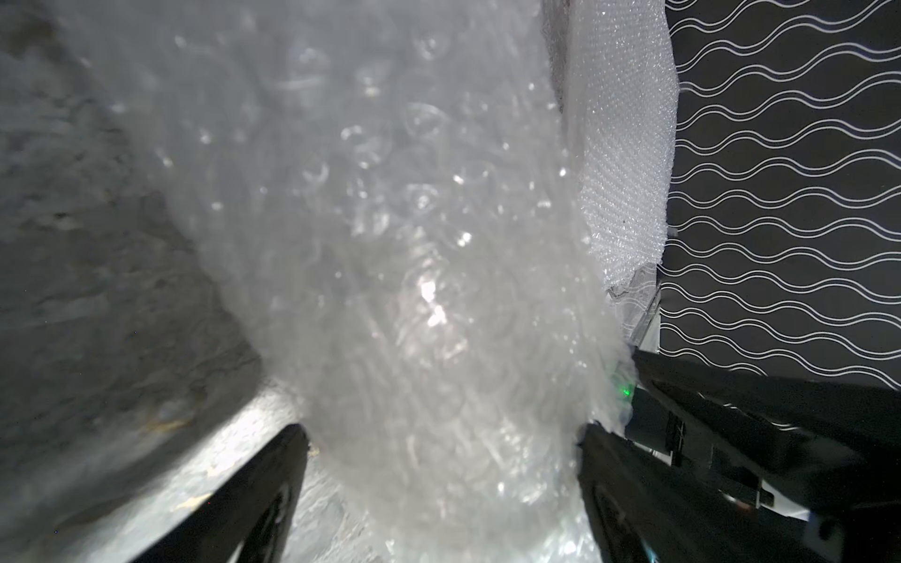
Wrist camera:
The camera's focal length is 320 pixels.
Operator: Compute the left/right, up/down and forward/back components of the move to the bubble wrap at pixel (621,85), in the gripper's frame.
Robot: 17.0 cm to the right / 9.8 cm up / 28.2 cm forward
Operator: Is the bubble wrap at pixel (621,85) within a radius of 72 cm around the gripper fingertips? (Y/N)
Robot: Y
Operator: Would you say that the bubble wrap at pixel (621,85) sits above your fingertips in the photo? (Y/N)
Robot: Y
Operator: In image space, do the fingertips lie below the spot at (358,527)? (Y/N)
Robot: N
